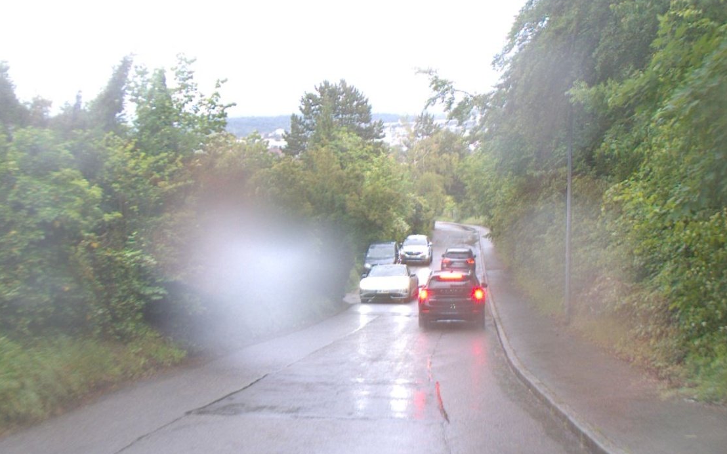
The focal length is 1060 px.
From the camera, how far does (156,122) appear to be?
18762 millimetres

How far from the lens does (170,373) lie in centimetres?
1426

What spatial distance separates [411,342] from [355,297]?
18.8 meters

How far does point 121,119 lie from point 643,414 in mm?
12007

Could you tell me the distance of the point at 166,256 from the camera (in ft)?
53.9

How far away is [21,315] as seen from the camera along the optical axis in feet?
37.7

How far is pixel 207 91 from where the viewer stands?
19.9 metres

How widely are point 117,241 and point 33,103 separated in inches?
143

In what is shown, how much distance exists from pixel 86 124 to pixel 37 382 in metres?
9.63

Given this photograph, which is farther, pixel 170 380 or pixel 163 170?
pixel 163 170

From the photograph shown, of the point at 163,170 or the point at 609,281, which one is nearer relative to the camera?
the point at 163,170

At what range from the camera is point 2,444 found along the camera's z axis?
8.73 metres

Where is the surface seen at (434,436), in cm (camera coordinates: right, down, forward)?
(65, 182, 958)

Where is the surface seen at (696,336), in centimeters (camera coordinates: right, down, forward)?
(402, 126, 1265)

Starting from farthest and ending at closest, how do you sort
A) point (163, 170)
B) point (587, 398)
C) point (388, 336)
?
point (388, 336), point (163, 170), point (587, 398)

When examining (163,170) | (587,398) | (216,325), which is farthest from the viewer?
(216,325)

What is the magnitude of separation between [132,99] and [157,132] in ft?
2.34

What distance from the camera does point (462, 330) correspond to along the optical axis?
2522cm

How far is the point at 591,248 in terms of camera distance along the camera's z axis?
22448mm

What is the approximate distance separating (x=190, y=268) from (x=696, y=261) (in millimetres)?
7893

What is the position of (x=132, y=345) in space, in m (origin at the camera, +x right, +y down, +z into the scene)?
(-3.10, 1.53, 14.27)

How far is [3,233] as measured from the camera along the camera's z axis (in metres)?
12.1

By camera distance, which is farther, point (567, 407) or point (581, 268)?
point (581, 268)
